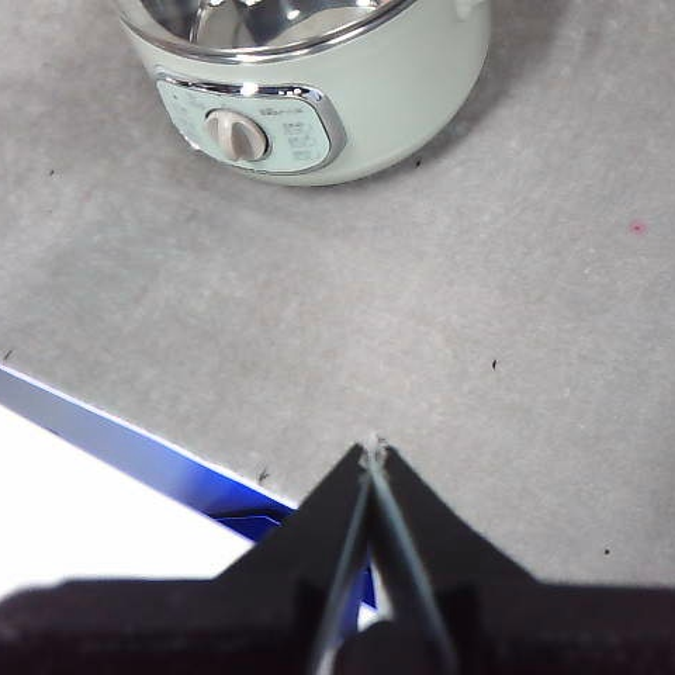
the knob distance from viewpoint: 394 millimeters.
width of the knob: 37 millimeters.
